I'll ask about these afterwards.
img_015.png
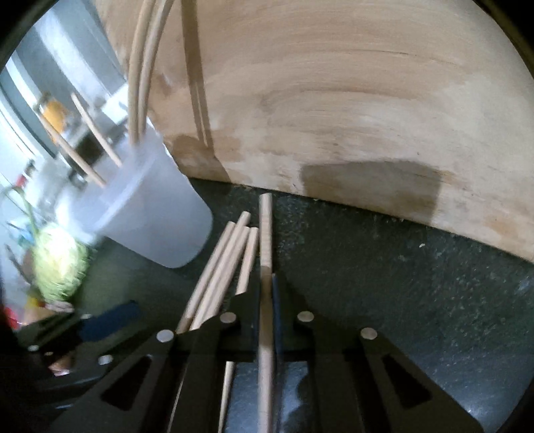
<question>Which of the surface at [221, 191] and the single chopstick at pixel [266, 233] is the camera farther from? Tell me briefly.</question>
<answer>Farther: the surface at [221, 191]</answer>
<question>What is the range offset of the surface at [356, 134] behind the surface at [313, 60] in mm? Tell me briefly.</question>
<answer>By about 22 millimeters.</answer>
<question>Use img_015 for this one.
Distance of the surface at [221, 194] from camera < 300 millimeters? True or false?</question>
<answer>True.</answer>
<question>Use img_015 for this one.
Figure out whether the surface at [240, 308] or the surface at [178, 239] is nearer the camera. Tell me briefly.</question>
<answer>The surface at [240, 308] is nearer the lens.</answer>
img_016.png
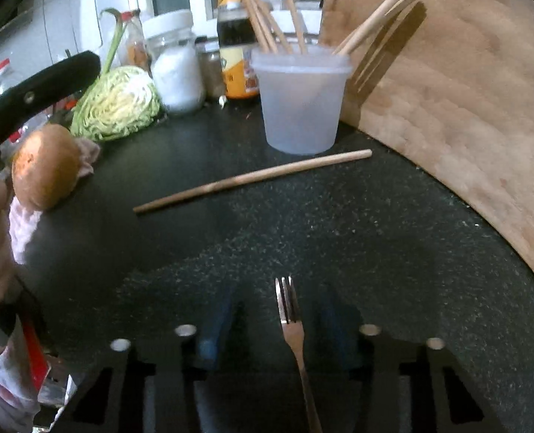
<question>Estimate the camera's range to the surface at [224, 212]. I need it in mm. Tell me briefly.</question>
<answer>The camera is 178 millimeters from the surface at [224, 212].</answer>
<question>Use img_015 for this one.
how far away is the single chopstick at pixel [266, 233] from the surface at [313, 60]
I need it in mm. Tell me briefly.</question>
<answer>Approximately 116 millimeters.</answer>
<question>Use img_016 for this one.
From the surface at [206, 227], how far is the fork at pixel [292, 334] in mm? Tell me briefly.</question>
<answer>Best guess: 101 millimeters.</answer>
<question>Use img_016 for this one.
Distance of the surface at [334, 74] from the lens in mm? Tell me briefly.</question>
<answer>The camera is 150 millimeters from the surface at [334, 74].</answer>
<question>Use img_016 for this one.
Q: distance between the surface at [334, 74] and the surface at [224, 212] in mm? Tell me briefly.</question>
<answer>Estimated: 143 millimeters.</answer>
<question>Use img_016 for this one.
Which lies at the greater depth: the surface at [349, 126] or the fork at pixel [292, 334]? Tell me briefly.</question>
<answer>It would be the surface at [349, 126].</answer>
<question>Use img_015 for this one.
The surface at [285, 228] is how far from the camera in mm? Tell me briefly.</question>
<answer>Its depth is about 155 millimeters.</answer>
